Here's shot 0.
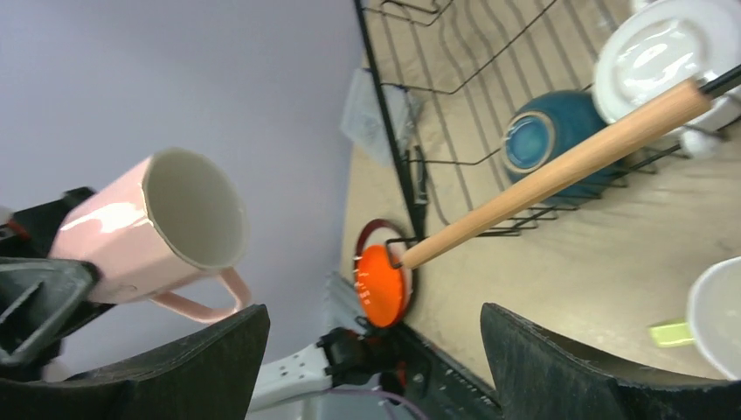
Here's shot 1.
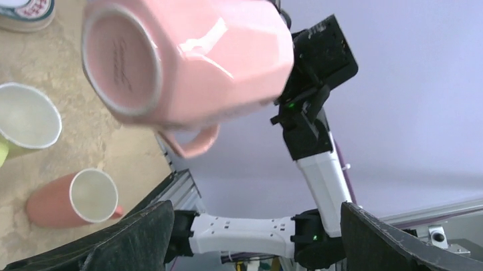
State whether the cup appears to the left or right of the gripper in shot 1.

left

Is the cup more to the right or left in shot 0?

right

